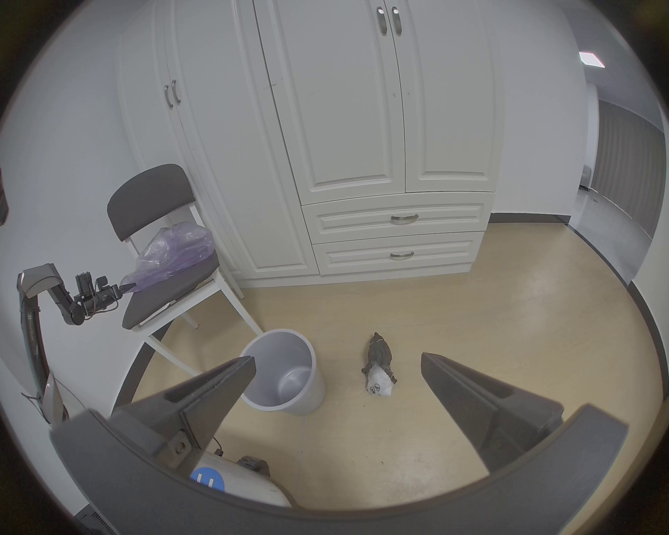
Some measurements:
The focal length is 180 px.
Query: Check whether the distance from the camera to pixel 494,213 is below 67 centimetres.
Result: no
Query: Any idea how far pixel 494,213 is from pixel 377,252?
Result: 118.6 centimetres
Query: what is distance of pixel 483,284 to the camera
Result: 76.8 centimetres
Query: Does pixel 377,252 sit beyond the 170 centimetres mark from the camera?
Result: no
Query: Let me check the distance from pixel 215,235 to pixel 483,284.
Result: 138.2 centimetres
